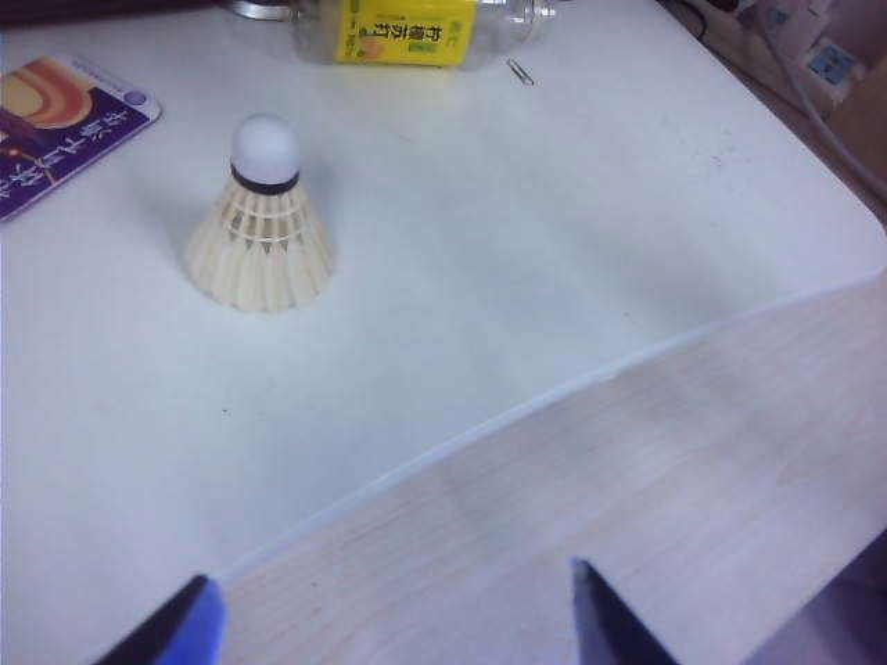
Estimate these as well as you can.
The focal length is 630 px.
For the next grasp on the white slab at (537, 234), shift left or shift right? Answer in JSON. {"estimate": "right"}
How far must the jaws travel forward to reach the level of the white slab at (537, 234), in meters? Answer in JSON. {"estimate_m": 0.282}
